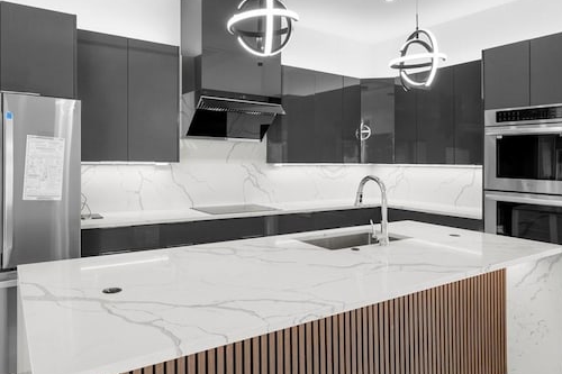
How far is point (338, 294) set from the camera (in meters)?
1.43

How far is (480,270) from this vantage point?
1.81m

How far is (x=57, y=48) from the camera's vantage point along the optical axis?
8.63 feet

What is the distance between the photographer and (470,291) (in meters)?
2.35

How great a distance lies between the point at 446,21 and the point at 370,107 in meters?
1.27

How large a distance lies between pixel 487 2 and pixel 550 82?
136 cm

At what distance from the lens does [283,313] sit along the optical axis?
125 cm

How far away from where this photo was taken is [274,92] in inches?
153

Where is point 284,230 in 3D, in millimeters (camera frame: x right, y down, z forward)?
(30, 404, 3856)

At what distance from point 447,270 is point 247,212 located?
83.1 inches

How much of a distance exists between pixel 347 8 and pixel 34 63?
2.99m

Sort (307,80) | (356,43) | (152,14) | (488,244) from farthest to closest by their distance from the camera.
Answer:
(356,43), (307,80), (152,14), (488,244)

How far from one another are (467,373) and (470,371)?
0.04m

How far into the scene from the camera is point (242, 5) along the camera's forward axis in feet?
6.49

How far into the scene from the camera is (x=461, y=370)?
91.6 inches

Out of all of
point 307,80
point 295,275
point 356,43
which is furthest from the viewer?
point 356,43

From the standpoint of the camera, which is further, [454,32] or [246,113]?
[454,32]

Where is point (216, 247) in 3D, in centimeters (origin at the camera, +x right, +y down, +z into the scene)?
(-33, 31, 210)

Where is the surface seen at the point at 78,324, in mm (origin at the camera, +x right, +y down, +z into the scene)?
(-565, 381, 1124)

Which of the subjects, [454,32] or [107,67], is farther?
[454,32]

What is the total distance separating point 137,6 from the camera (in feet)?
11.6

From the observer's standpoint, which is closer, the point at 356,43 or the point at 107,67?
the point at 107,67

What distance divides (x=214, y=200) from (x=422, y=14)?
9.72 feet
